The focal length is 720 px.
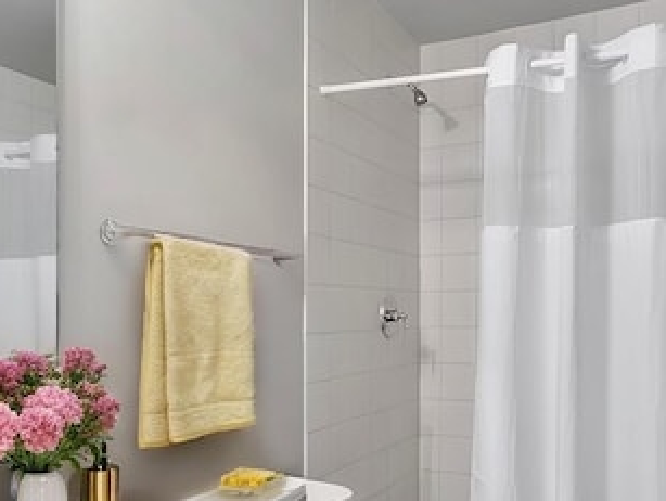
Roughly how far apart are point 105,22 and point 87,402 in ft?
2.50

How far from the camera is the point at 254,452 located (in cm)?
182

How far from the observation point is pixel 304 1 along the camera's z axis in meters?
2.18

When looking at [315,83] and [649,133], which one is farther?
[315,83]

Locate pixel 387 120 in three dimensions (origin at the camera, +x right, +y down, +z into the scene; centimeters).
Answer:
(20, -46, 264)

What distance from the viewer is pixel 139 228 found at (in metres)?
1.49

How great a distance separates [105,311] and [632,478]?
52.4 inches

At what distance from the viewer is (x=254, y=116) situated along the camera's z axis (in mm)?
1925

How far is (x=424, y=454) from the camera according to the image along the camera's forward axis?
9.17 feet

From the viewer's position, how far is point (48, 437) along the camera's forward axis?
1.03 m

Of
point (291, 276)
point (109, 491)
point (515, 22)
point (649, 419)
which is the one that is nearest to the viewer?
point (109, 491)

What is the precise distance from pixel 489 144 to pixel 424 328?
1.06m

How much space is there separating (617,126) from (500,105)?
1.00ft

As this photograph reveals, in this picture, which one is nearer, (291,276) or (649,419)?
(649,419)

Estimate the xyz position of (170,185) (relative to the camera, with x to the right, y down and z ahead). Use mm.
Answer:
(-352, -136, 1611)

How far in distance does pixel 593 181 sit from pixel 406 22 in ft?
3.79

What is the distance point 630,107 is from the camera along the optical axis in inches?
72.4

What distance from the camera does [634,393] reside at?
1.77 metres

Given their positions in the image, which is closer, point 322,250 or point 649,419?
point 649,419

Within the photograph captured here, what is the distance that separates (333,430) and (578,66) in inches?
48.5

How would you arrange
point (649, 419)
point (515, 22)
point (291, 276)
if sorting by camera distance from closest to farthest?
point (649, 419), point (291, 276), point (515, 22)

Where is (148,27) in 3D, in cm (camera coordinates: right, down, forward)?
(-38, -46, 159)

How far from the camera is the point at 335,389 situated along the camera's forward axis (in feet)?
7.22
